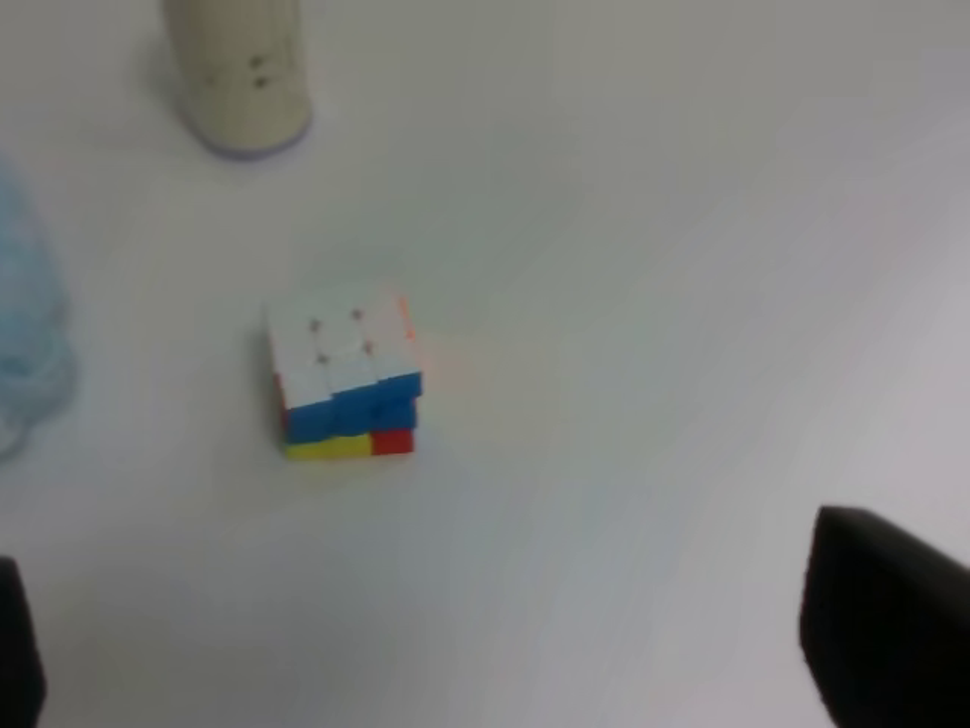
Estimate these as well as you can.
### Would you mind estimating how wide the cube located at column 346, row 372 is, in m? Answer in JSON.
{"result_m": 0.061}

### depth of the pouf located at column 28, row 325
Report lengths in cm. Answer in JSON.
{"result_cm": 43.5}

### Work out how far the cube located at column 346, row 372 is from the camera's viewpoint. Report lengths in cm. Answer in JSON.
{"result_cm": 40.7}

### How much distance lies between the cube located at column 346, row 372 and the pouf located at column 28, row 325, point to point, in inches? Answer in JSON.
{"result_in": 6.1}

